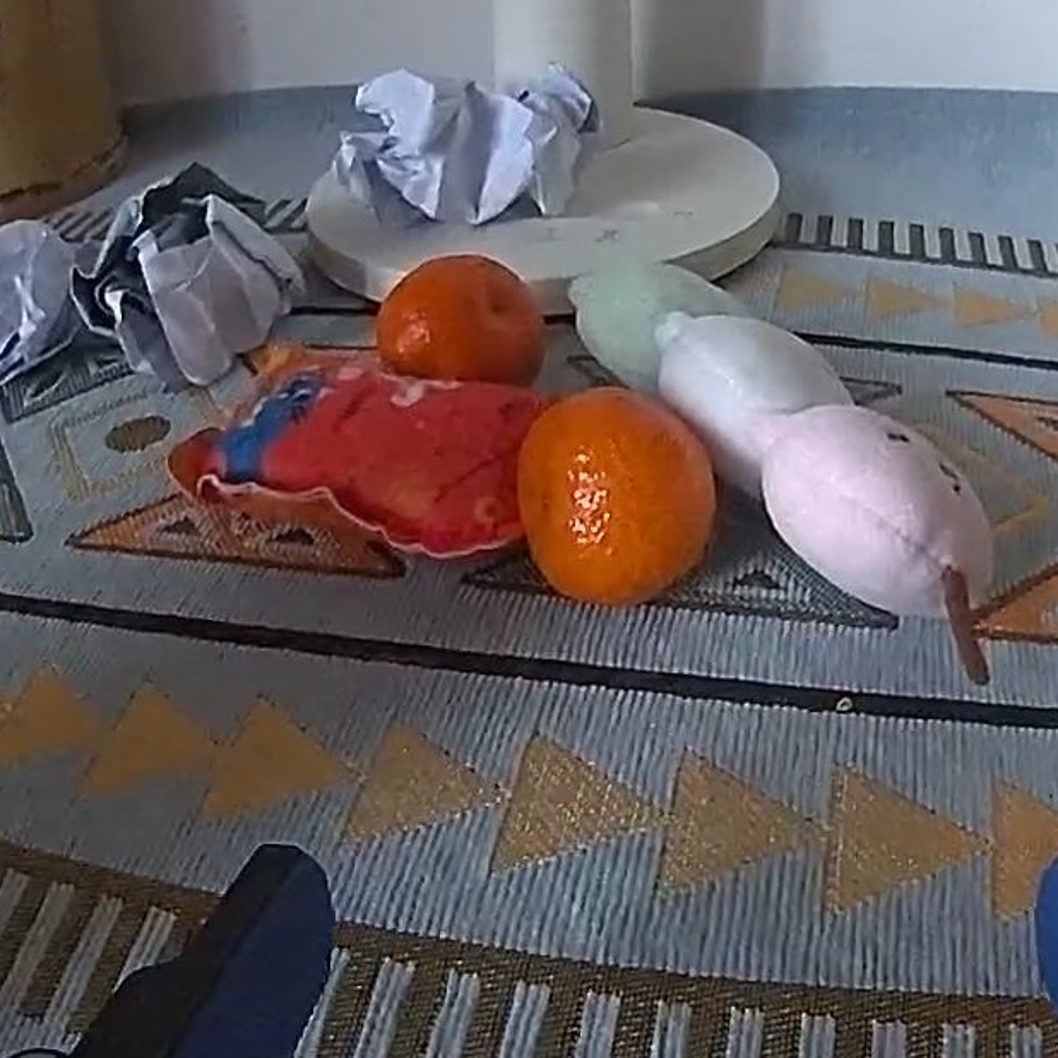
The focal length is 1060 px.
Pretend the robot grabs the plush toy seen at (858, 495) and brings it to the tangerine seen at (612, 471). Does the gripper carry it left or right in the frame?
A) right
B) left
B
Compared with the red packet, is the tangerine on the right or the left in the picture?
A) left
B) right
B
if the fingers only open to 6 cm, is the tangerine too wide for them?
A) Yes
B) No
B
Is the measured width of the plush toy above 5 cm?
A) Yes
B) No
B
